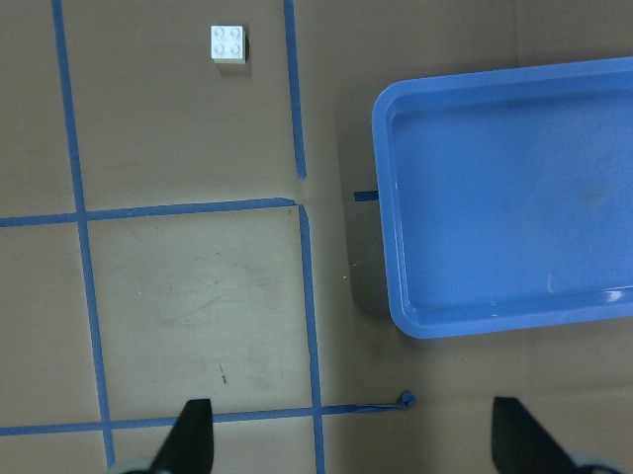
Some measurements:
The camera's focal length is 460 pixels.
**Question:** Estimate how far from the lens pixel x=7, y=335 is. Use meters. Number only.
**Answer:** 0.509

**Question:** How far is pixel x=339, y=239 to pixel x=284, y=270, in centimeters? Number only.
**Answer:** 7.0

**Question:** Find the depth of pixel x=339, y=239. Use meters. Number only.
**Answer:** 0.502

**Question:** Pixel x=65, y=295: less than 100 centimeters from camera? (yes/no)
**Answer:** yes

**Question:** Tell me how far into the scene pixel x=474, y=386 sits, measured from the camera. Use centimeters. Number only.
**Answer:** 51.9

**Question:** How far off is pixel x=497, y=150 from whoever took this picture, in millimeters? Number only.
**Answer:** 492

